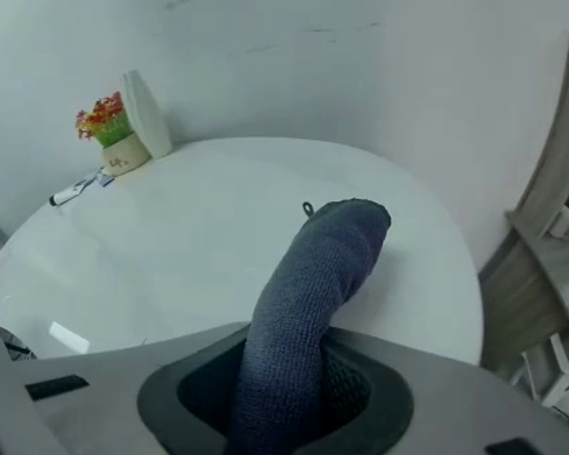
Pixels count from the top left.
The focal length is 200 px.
(1) How far off is the cloth located at (320, 275) from whoever took this picture?
Solution: The camera is 3.5 inches from the cloth located at (320, 275).
(2) How far off is the surface at (365, 44) from whoever took this picture?
Solution: The camera is 11.8 inches from the surface at (365, 44).
(3) How far off is the surface at (361, 309) from whoever took this picture?
Solution: The camera is 5.0 inches from the surface at (361, 309).
(4) How far off is the surface at (311, 198) from whoever took this picture?
Solution: The camera is 8.9 inches from the surface at (311, 198).
(5) How far off is the surface at (298, 394) from whoever took this picture?
Solution: The camera is 2.7 inches from the surface at (298, 394).
(6) How far off is the surface at (426, 128) from whoever took this picture?
Solution: The camera is 15.3 inches from the surface at (426, 128).
(7) In three-dimensional space, how far apart are the surface at (298, 394) and the surface at (301, 346)?
Solution: 0.8 inches
(8) What distance is the surface at (301, 346) from the camera at?
Solution: I'd estimate 3.0 inches.
